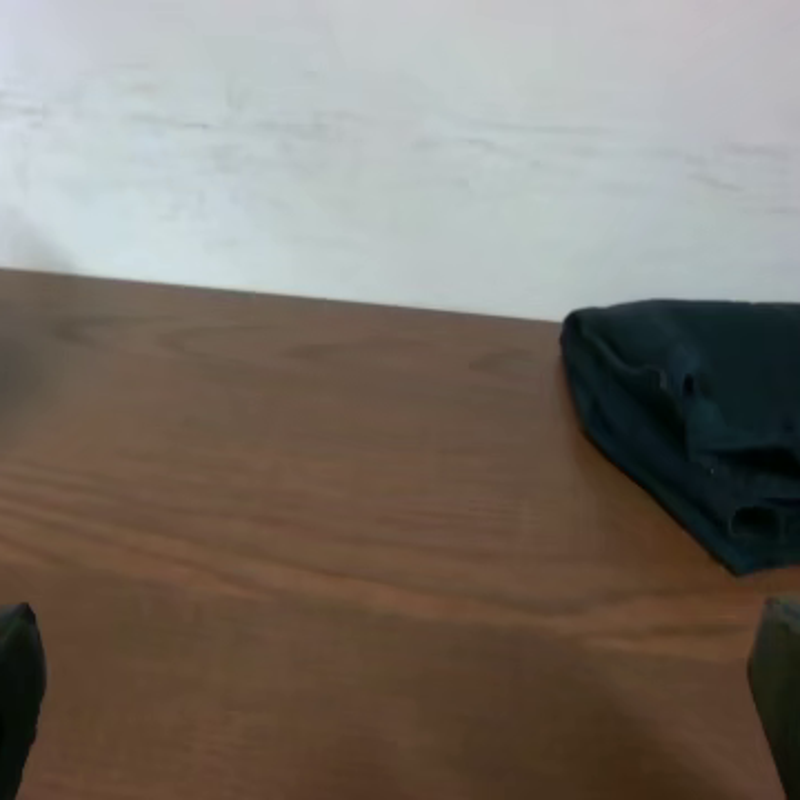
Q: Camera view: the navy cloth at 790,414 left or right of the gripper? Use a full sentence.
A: In the photo, the navy cloth at 790,414 is found to the right of the gripper.
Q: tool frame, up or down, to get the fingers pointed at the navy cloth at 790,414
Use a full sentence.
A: In the end effector's frame, the vertical direction toward the navy cloth at 790,414 is down.
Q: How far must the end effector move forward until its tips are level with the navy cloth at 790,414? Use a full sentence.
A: Ignoring sideways offset, the navy cloth at 790,414 is ahead of the fingertips along the gripper's pointing direction by 319 millimetres.
